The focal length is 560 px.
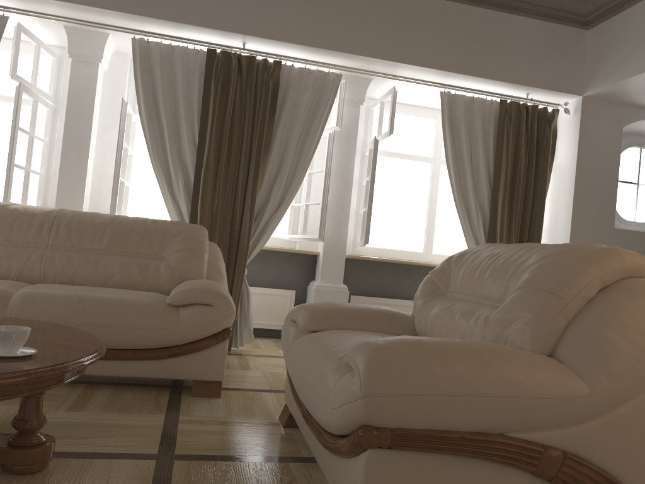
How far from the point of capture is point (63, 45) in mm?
4676

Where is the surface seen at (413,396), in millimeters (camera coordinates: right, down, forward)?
(227, 385, 1391)

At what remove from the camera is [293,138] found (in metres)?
4.27

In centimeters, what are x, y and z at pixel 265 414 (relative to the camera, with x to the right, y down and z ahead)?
(-27, 81, 262)

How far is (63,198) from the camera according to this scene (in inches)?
168

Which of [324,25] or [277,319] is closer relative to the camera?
[324,25]

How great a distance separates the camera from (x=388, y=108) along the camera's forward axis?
534 centimetres

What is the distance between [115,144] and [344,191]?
1972 millimetres

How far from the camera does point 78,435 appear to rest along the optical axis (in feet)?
6.93

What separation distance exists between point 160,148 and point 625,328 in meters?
3.39

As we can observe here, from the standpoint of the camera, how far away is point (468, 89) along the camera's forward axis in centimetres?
453

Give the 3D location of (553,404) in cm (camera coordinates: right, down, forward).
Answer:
(61, 43, 148)

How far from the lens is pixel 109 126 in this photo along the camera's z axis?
4.69m

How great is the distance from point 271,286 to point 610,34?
3.43 m

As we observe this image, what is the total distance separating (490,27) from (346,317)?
3.16 m

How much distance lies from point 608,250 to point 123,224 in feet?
8.69

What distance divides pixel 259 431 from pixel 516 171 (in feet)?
10.6

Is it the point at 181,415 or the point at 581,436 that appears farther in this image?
the point at 181,415

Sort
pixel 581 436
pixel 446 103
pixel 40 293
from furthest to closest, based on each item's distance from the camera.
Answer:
pixel 446 103
pixel 40 293
pixel 581 436

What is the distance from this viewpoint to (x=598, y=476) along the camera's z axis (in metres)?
1.51

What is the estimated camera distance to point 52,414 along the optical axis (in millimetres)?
2312

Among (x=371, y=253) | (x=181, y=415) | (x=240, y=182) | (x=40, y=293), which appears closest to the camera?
(x=181, y=415)

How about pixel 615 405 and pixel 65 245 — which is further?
pixel 65 245
